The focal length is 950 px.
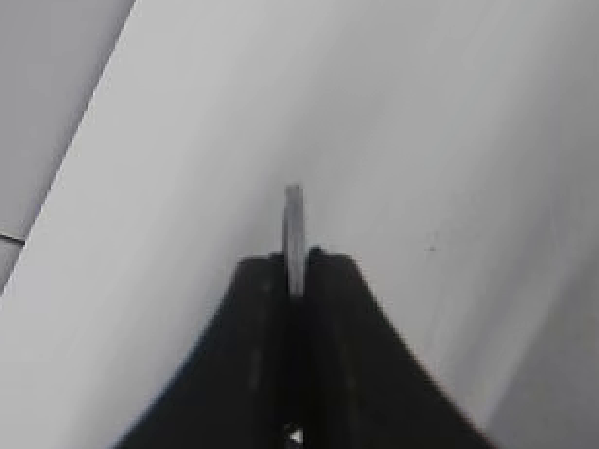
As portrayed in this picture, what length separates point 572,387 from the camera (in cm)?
26.6

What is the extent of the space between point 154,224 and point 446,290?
0.862 feet

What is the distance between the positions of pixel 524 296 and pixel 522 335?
0.012 metres

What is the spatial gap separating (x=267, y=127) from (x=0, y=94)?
1.023 ft

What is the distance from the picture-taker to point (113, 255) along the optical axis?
1.915 ft

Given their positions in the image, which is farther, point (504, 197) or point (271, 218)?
point (271, 218)

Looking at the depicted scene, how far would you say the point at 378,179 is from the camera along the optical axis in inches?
14.70

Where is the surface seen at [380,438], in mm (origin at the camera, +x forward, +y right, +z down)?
(80, 7, 17)

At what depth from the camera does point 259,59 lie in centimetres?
50.0

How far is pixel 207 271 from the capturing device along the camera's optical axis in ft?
1.549

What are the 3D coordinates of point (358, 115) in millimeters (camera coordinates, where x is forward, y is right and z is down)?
(400, 25, -46)

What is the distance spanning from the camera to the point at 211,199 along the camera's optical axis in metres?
0.497

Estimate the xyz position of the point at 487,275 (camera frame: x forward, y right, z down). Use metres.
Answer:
(0.307, 0.060, 0.016)

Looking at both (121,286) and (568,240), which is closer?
(568,240)

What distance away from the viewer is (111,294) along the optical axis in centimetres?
56.7

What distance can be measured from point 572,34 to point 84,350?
1.211 ft

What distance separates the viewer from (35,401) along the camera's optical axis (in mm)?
613

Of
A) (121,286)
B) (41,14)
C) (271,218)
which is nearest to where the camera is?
(271,218)

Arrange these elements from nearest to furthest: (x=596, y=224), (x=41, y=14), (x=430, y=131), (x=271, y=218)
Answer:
(x=596, y=224), (x=430, y=131), (x=271, y=218), (x=41, y=14)

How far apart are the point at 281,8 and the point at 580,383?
293 mm

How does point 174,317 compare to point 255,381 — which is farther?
point 174,317

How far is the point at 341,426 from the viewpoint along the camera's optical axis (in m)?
0.083

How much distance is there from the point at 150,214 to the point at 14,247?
229mm
